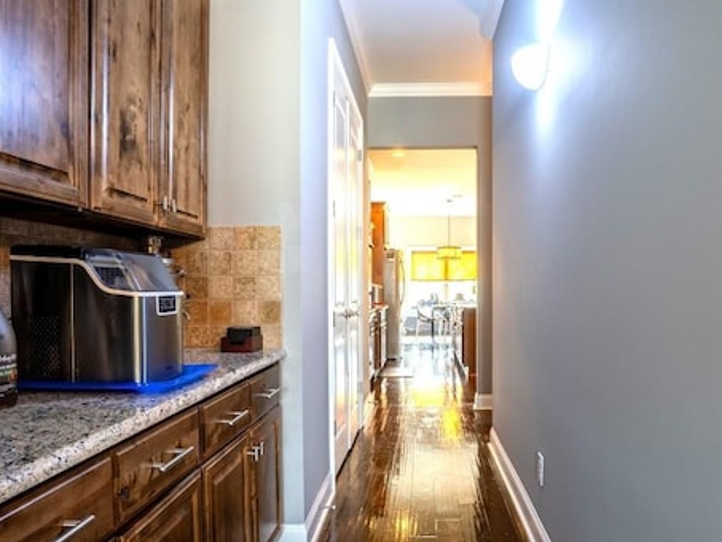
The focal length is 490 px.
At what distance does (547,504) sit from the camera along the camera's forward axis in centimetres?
187

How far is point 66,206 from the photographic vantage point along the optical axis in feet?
4.49

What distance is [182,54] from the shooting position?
1.93m

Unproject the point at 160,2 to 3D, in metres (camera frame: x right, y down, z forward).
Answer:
(-0.67, -0.90, 1.76)

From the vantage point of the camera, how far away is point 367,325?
4.53m

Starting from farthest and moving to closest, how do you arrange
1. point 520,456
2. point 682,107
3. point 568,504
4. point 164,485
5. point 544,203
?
point 520,456 → point 544,203 → point 568,504 → point 164,485 → point 682,107

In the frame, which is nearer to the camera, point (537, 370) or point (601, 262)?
point (601, 262)

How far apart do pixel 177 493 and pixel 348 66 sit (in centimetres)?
299

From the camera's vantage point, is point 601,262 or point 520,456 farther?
point 520,456

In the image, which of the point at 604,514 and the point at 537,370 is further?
the point at 537,370

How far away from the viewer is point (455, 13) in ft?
10.9

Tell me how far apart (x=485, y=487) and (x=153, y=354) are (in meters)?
2.08

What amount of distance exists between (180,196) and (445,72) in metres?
3.08

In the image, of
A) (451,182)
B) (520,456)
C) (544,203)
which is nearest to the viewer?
(544,203)

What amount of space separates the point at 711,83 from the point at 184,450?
4.56ft

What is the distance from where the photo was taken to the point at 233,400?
63.0 inches

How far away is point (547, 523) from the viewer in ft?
6.10

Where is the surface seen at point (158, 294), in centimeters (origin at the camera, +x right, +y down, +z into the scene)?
(-55, 7, 140)

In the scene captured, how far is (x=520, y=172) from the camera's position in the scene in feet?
8.05

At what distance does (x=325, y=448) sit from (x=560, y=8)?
226 centimetres

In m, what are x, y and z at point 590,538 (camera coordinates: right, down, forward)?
(0.68, 0.80, 1.39)

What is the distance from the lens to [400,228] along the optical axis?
38.4 ft

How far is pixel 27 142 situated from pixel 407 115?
12.4ft
